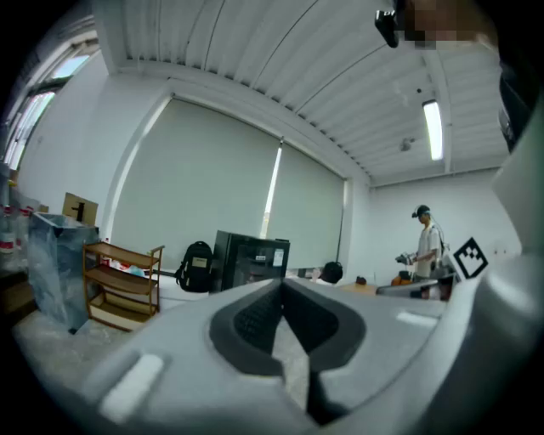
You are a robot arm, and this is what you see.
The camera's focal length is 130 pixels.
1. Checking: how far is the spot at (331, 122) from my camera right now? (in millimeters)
1631
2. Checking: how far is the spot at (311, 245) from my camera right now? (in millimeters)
2012
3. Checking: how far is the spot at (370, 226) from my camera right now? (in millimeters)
2780
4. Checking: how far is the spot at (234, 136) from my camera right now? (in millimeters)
1471
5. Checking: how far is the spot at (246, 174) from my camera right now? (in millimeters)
1549
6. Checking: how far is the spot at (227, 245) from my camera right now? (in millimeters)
612
